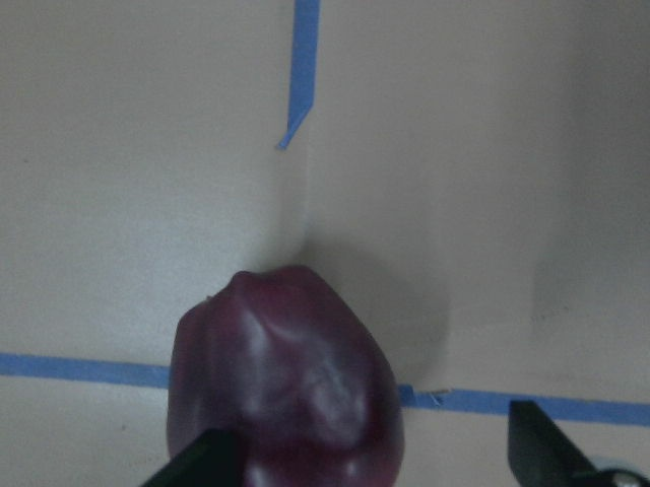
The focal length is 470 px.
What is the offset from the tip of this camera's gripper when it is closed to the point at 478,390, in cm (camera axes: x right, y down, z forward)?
(5.2, 0.4, 3.7)

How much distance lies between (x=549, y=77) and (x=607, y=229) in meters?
0.064

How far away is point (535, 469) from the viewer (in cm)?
12.7

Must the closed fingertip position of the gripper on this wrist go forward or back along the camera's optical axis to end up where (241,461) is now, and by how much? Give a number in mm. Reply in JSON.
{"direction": "back", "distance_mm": 20}

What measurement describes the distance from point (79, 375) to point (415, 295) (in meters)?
0.149

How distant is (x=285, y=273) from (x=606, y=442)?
0.503 ft

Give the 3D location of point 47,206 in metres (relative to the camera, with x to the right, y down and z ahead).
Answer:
(-0.118, -0.016, 0.199)

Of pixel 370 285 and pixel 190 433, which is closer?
pixel 190 433

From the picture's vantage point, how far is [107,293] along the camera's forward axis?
0.661 feet

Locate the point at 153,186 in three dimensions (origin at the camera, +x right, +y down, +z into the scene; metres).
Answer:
(-0.072, -0.024, 0.195)

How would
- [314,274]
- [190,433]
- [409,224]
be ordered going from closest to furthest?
1. [190,433]
2. [314,274]
3. [409,224]

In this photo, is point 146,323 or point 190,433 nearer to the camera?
point 190,433

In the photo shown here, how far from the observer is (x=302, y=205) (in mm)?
193

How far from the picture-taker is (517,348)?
0.194 meters

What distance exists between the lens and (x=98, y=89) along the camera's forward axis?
0.192 metres

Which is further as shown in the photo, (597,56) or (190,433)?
(597,56)

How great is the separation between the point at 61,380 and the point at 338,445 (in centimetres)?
13.7

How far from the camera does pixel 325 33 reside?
18.6cm

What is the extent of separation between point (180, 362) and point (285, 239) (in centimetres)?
6.3

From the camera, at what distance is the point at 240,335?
14.8cm

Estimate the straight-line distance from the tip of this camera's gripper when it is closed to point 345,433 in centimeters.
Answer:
2.0

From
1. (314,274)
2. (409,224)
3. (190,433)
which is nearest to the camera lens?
(190,433)

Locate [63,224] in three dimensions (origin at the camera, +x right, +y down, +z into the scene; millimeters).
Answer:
(-111, -8, 199)

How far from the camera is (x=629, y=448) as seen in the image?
0.196 m

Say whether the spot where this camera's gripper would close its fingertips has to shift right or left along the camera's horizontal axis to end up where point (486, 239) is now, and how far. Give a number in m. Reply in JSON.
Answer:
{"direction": "right", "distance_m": 0.053}

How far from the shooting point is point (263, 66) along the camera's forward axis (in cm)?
18.8

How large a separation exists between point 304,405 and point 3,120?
0.171 metres
